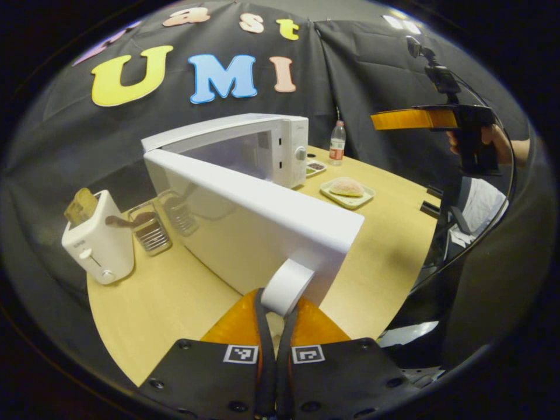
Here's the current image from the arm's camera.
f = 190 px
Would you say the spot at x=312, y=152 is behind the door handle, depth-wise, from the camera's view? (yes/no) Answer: yes
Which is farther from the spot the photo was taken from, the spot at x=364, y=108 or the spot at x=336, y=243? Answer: the spot at x=364, y=108
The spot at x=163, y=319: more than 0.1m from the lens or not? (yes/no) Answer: yes
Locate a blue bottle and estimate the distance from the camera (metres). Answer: I can't answer that: there isn't a blue bottle in the photo.
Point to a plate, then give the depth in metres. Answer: x=349, y=200, 0.578m
